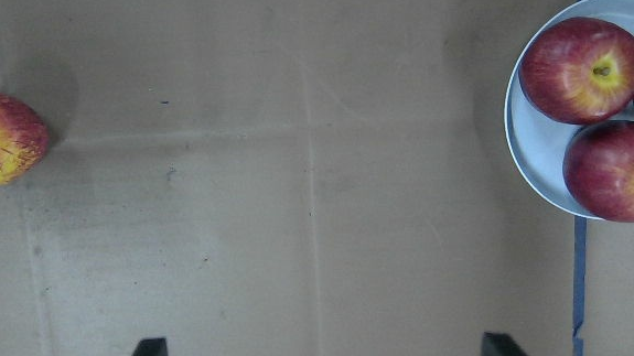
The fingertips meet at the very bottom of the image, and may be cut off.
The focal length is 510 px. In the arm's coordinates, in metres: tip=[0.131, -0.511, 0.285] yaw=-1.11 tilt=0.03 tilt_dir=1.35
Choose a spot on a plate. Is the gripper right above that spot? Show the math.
Plate: pixel (537, 138)
Where the gripper would land: (306, 205)
Gap right in the image ≈ 0.195 m
Gap up in the image ≈ 0.055 m
Image right, in the arm's axes = (cos(yaw), sin(yaw)) = (cos(-1.11), sin(-1.11)) = (0.445, -0.896)
Image up, in the arm's axes = (-sin(yaw), cos(yaw)) = (0.896, 0.445)
Move = gap right · image right + gap up · image up = 0.195 · (0.445, -0.896) + 0.055 · (0.896, 0.445) = (0.136, -0.150) m
Target = tip + move = (0.131, -0.511) + (0.136, -0.150) = (0.267, -0.661) m
Length of the move = √(0.136² + (-0.150)²) = 0.202 m
Lined up (within 0.02 m)? 0.202 ≥ 0.02, so no
